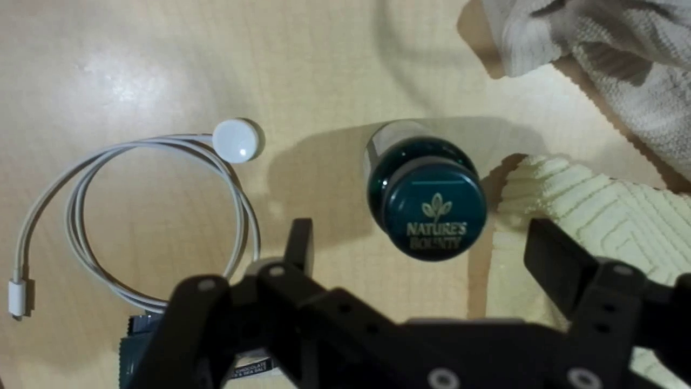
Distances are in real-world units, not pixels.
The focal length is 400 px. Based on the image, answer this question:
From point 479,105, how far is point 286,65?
120 millimetres

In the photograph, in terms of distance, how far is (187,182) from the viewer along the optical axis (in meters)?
0.258

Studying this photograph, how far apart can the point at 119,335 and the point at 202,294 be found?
24.3 centimetres

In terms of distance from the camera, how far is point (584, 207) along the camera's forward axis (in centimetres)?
21.5

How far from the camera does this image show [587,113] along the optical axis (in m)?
0.243

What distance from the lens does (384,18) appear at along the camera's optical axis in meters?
0.229

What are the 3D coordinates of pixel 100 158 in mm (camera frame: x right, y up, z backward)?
(-158, 24, -253)

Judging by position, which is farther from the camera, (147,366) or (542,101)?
(542,101)

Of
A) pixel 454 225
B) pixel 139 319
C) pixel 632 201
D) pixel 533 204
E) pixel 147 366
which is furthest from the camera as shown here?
pixel 139 319

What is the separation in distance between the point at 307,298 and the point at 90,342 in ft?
0.921

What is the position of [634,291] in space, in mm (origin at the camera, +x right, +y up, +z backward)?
(77, -26, -106)

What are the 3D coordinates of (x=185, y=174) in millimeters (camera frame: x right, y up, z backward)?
(-105, 13, -257)

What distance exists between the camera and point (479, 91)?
24.0 centimetres

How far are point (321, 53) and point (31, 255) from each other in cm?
24.3

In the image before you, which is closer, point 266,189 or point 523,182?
point 523,182

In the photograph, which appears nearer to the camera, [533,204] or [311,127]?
[533,204]

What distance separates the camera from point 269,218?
26.5 centimetres

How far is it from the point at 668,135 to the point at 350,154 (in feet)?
0.612

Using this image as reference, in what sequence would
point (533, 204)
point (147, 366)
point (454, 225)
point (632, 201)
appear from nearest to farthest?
1. point (147, 366)
2. point (454, 225)
3. point (533, 204)
4. point (632, 201)

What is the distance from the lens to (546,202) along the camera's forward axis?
0.695 feet

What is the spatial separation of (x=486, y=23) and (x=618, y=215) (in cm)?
13.3

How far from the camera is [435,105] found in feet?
0.796

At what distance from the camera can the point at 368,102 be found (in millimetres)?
243
